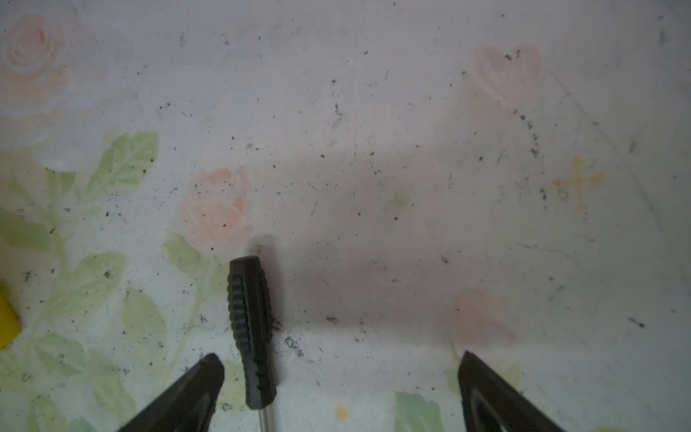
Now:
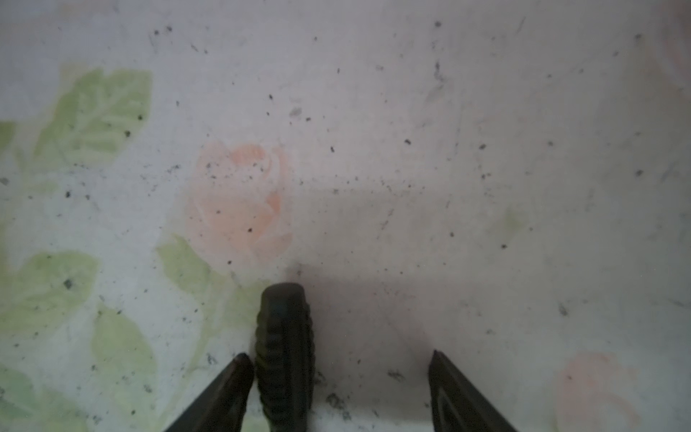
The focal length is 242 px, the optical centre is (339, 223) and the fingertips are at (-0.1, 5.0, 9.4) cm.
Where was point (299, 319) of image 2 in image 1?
[253, 275]
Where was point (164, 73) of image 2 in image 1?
[166, 131]
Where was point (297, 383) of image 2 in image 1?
[255, 322]
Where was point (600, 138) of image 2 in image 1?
[450, 138]
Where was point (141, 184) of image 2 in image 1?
[153, 202]
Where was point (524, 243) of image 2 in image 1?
[409, 215]
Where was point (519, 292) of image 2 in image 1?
[411, 249]
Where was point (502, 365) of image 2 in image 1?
[407, 304]
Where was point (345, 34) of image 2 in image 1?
[276, 94]
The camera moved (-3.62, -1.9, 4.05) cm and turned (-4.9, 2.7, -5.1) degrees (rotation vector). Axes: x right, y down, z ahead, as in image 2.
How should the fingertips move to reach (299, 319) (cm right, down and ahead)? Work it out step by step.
In image 1: (253, 275)
Lens distortion: small
Corrected for the turn = (253, 275) rotated by (4.9, -2.7, 5.1) degrees = (238, 246)
Parallax in y = 246 - 319 = -73 px
Pixels from centre = 246 - 223 = 23 px
Depth = (focal length * move down - pixels from centre * move ahead) / parallax = (242 * (-1.9) - 23 * 4.05) / (-73) = (-459.8 - 93.15) / (-73) = -552.95 / (-73) = 7.6 cm
Right of the camera ~ -1.2 cm
Down from the camera ~ 2.8 cm
Offset = (right, down, depth) - fingertips = (-1.2, 2.8, 7.6) - (-0.1, 5.0, 9.4) = (-1.1, -2.2, -1.8) cm
Between the fingers? no
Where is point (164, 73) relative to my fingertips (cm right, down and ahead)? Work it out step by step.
In image 1: (166, 131)
Lens distortion: small
Corrected for the turn = (166, 131) rotated by (4.9, -2.7, 5.1) degrees = (151, 86)
Parallax in x = 151 - 164 = -13 px
Pixels from centre = 151 - 339 = -188 px
Depth = (focal length * move right - pixels from centre * move ahead) / parallax = (242 * (-3.62) - (-188) * 4.05) / (-13) = (-876.04 - (-761.4)) / (-13) = -114.64 / (-13) = 8.8 cm
Right of the camera ~ -6.4 cm
Down from the camera ~ -5.2 cm
Offset = (right, down, depth) - fingertips = (-6.4, -5.2, 8.8) - (-0.1, 5.0, 9.4) = (-6.3, -10.2, -0.6) cm
Between the fingers? no
